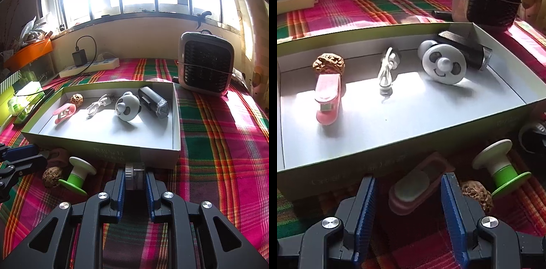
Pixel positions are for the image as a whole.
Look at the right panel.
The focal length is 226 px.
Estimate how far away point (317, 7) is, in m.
0.34
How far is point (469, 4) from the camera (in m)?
0.29
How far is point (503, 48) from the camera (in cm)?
23.1
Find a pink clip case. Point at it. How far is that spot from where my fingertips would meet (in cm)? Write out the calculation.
Where the fingertips would meet: at (408, 180), depth ≈ 13.1 cm
Pink clip case: at (417, 191), depth ≈ 12.7 cm
Ahead = object depth - fingertip depth = 12.7 - 13.1 = -0.4 cm
Right of the fingertips ≈ 0.5 cm
Down from the fingertips ≈ 0.5 cm
Straight-line distance = sqrt(ahead^2 + right^2 + down^2) = sqrt((-0.4)^2 + 0.5^2 + 0.5^2) = 0.8 cm
